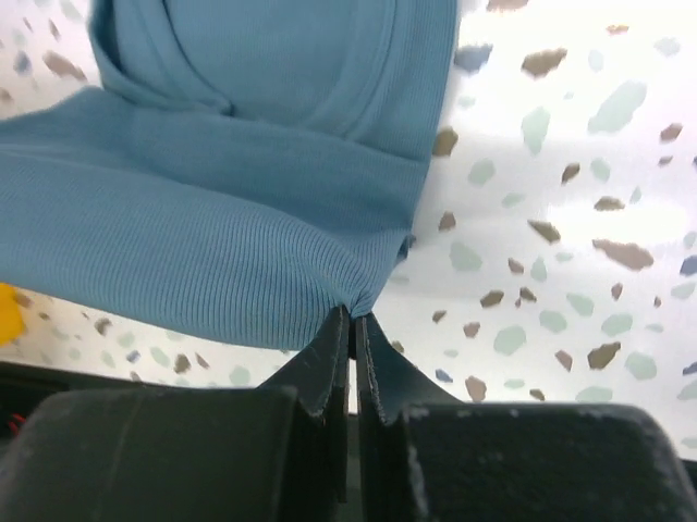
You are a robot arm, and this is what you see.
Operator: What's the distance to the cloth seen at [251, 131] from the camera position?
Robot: 235 mm
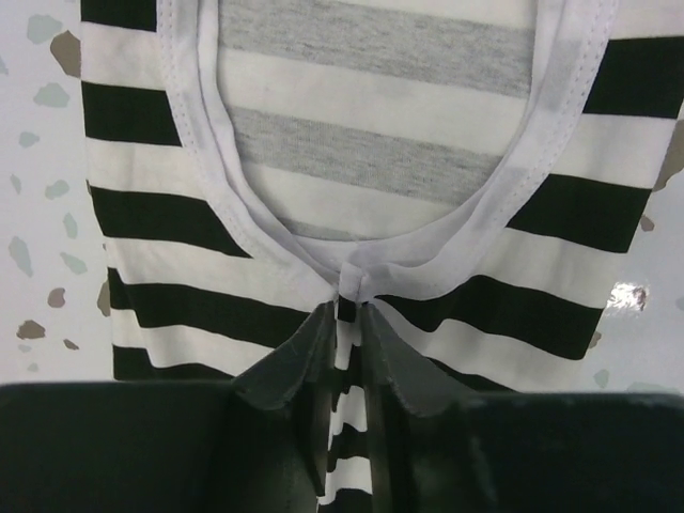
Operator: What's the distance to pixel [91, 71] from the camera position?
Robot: 151 mm
